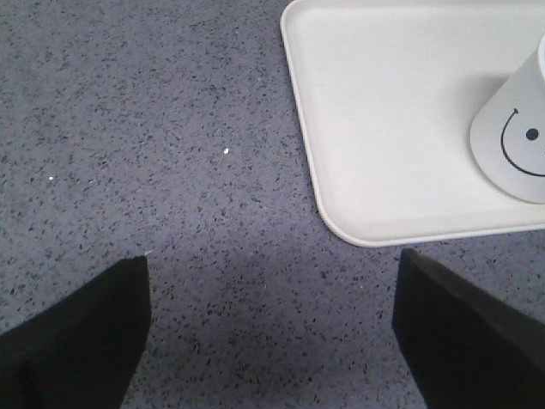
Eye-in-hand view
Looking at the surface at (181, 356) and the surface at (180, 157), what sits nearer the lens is the surface at (181, 356).
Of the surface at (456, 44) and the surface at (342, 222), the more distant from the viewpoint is the surface at (456, 44).
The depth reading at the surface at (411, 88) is 33.2 centimetres.
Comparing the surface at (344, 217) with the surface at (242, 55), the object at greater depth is the surface at (242, 55).
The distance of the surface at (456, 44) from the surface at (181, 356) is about 32.4 centimetres.
